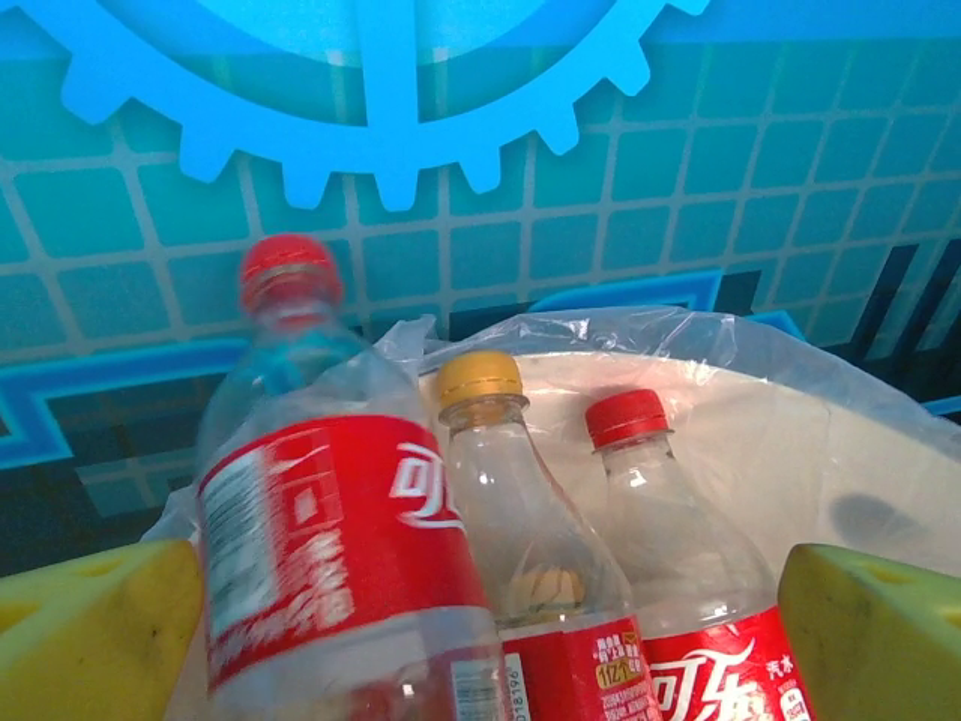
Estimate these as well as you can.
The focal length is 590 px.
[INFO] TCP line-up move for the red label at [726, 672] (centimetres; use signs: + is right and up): +7.2, -9.0
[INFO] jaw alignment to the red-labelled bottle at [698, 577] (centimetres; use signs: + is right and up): +7.0, -8.0
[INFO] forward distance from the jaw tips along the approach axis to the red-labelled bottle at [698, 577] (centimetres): 7.3
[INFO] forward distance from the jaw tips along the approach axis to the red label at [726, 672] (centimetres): 4.6
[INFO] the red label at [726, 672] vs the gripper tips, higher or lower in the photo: lower
